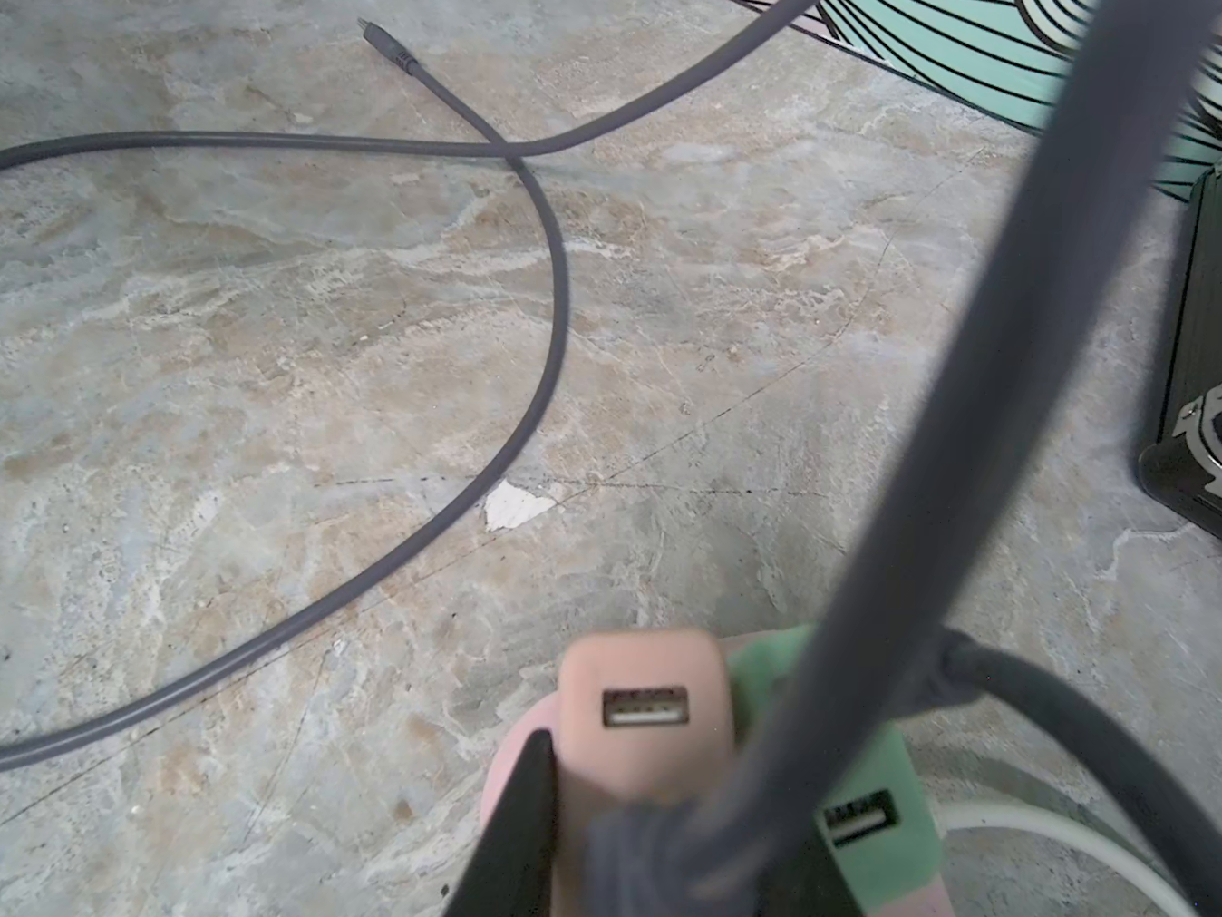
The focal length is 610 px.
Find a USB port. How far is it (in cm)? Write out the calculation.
Location: (627, 705)
Endpoints: (602, 708), (688, 705)
Size in pixels = √((688 − 602)² + (708 − 705)²) = 86 px
True size ≈ 1.3 cm
Depth = focal length × true size ÷ size in pixels = 610 × 1.3 ÷ 86 = 9.2 cm
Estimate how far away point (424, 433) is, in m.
0.207
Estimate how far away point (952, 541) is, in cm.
5.8
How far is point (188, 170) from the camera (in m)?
0.245
